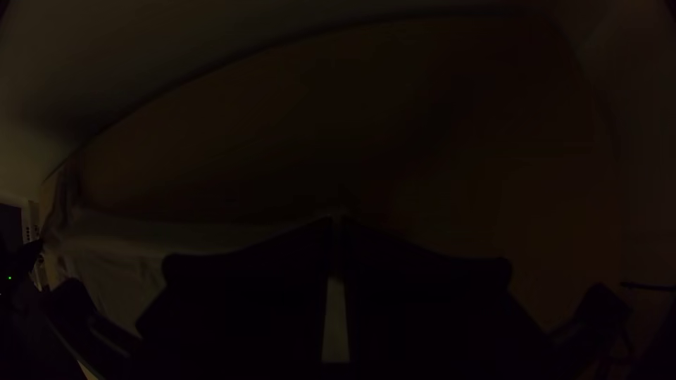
How far off is the spot at pixel <474, 198> from whoever took this picture? Use centimeters. Number only. 15.1
Depth estimate for the spot at pixel <197, 200>, please. Use centimeters. Number only. 17.6
Which is the more faraway one, the spot at pixel <505, 112> or the spot at pixel <430, 11>? spot at pixel <430, 11>
